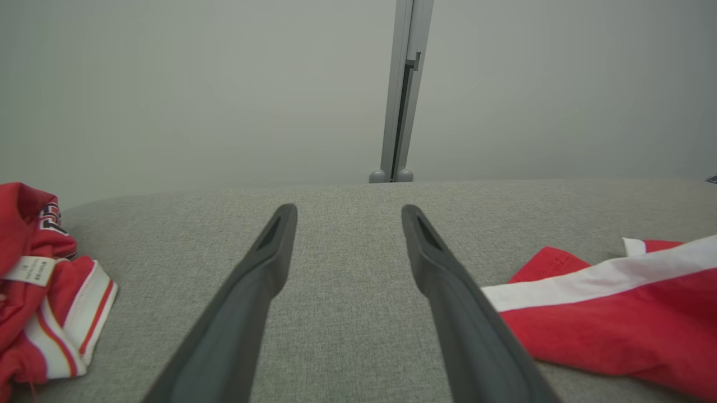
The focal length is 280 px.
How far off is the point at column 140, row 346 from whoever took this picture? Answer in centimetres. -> Its depth is about 17.5 centimetres.
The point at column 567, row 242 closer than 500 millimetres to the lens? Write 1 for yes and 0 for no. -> 1
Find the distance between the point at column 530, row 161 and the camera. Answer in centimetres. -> Depth: 69.6 centimetres.
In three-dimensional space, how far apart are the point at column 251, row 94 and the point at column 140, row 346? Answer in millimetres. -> It comes to 476 millimetres.
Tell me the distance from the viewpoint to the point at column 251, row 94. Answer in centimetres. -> The point at column 251, row 94 sits about 54.0 centimetres away.
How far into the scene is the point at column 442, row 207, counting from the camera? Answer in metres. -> Depth: 0.322 metres.
